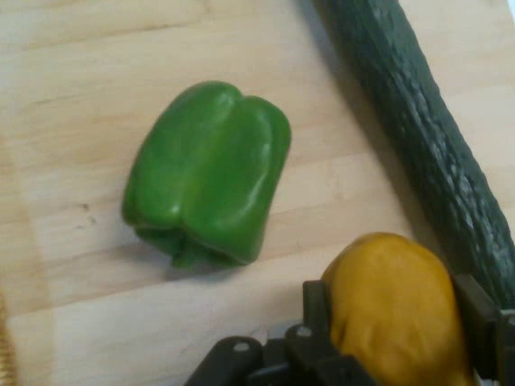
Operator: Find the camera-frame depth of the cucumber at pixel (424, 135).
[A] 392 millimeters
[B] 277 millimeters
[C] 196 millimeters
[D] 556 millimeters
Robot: B
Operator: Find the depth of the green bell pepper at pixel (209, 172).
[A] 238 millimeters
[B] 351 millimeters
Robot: A
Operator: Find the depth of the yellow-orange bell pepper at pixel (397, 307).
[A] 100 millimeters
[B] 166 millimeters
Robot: B
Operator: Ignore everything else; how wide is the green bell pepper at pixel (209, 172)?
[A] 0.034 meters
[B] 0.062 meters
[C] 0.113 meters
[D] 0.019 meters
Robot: B
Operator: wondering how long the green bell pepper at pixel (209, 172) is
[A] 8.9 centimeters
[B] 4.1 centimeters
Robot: A
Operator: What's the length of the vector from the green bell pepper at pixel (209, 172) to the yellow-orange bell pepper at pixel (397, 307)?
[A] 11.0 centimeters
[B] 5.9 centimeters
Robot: A
